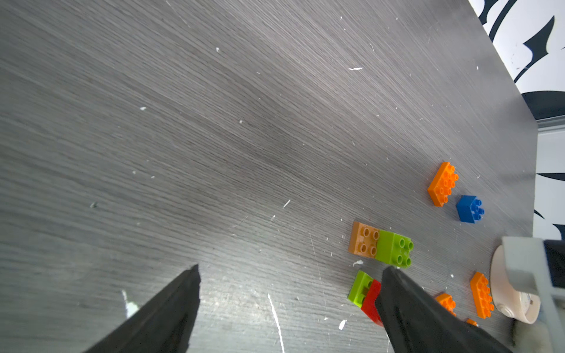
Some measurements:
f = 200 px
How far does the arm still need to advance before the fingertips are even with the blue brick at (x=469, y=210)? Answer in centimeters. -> 19.8 cm.
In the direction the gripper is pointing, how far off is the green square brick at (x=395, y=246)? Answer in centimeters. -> 9.3 cm.
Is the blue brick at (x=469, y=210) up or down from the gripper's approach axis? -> Down.
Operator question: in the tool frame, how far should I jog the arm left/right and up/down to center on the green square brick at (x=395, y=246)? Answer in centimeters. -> 11.8 cm to the right, 7.8 cm down.
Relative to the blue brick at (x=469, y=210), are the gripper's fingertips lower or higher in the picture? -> Lower.
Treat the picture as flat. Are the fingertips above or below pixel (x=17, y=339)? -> Above.
